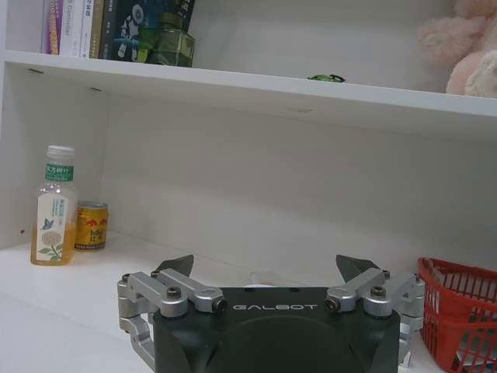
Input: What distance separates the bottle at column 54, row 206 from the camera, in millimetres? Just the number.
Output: 503
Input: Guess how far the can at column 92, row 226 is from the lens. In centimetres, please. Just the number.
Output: 59.0
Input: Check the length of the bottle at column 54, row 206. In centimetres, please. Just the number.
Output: 20.4
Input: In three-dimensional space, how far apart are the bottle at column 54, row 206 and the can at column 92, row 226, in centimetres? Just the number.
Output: 9.9
